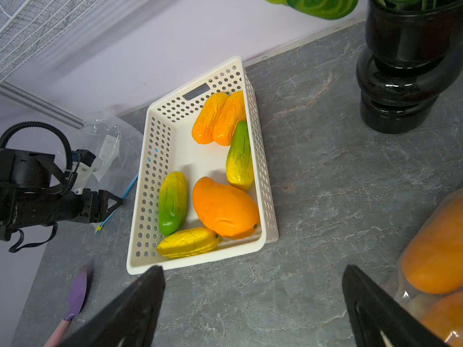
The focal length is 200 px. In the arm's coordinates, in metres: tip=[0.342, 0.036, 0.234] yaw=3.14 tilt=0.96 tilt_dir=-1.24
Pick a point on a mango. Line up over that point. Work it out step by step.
Mango: at (226, 208)
Where the gripper would land: (318, 268)
Error right in the picture ≈ -0.116 m
Error up in the picture ≈ 0.077 m
Picture right, in the arm's axes = (cos(yaw), sin(yaw)) = (cos(3.14), sin(3.14)) = (-1.000, 0.002)
Picture up, in the arm's axes = (-sin(yaw), cos(yaw)) = (-0.002, -1.000)
Move = error right × picture right + error up × picture up = -0.116 × (-1.000, 0.002) + 0.077 × (-0.002, -1.000) = (0.116, -0.077) m
Goal = tip + move = (0.342, 0.036) + (0.116, -0.077) = (0.458, -0.041) m
Distance to move = √(0.116² + (-0.077)²) = 0.139 m
Lined up before the move (within 0.02 m)? 0.139 ≥ 0.02, so no
